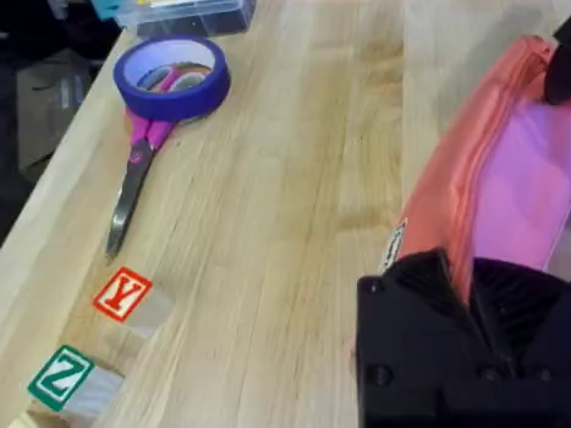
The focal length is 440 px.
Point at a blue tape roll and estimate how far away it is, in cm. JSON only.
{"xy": [165, 107], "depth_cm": 38.0}
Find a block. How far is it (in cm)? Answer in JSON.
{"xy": [133, 303], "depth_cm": 27.4}
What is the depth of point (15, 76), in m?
2.080
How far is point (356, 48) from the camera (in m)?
0.424
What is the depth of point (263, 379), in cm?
26.7
